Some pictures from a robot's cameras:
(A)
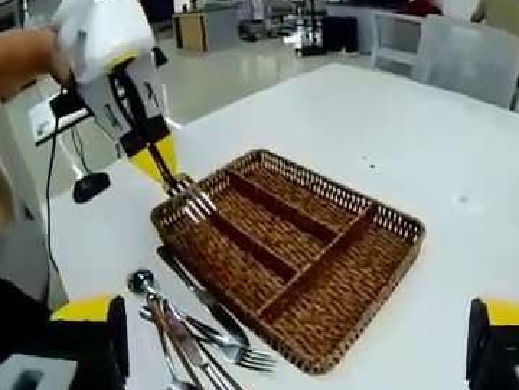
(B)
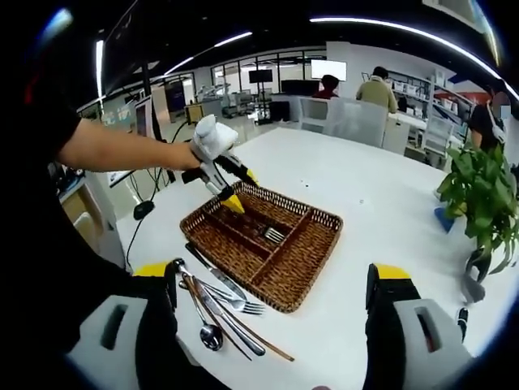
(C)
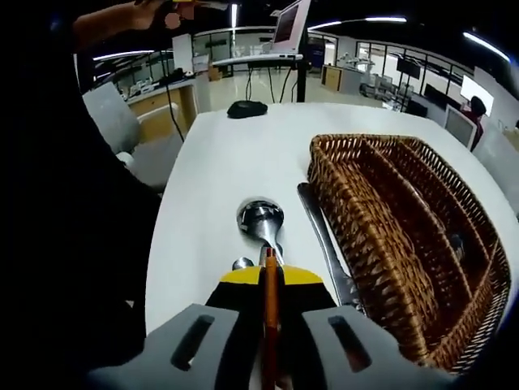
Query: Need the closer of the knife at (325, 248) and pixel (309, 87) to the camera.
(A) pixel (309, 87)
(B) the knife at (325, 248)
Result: B
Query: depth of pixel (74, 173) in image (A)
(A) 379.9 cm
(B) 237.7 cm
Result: B
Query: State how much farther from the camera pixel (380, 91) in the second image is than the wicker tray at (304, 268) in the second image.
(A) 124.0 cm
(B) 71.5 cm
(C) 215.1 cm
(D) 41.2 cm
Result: A
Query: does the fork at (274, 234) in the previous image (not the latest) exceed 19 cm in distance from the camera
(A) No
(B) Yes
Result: B
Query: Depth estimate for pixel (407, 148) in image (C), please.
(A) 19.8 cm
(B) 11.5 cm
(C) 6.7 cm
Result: A
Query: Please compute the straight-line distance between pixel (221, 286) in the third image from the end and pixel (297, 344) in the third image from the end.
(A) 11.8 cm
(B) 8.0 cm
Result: A
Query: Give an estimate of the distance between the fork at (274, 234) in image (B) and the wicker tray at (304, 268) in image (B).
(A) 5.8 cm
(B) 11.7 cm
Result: B
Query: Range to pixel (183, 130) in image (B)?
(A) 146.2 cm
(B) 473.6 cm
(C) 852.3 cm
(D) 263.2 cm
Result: B
